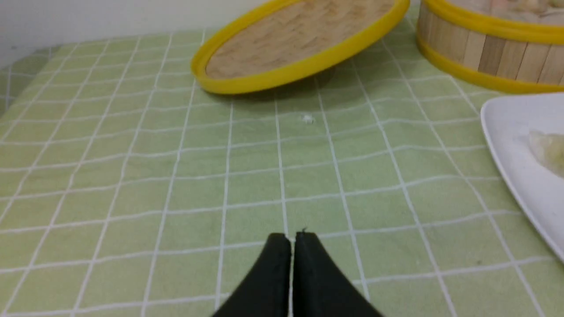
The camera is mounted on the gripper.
> Not the pixel distance, the real one: how far is point (432, 149) from point (458, 273), in mm?
As the crow flies, point (432, 149) to point (458, 273) is 123 mm.
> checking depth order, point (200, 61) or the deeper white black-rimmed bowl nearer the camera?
This image doesn't seem to have a deeper white black-rimmed bowl in it.
> What's the depth to point (118, 209), in mm?
The z-distance from the camera to point (118, 209) is 320 mm.
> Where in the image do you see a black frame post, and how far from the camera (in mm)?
I can't spot any black frame post.
> depth from camera for the plate
Report lengths in mm.
The z-distance from the camera to the plate is 327 mm.
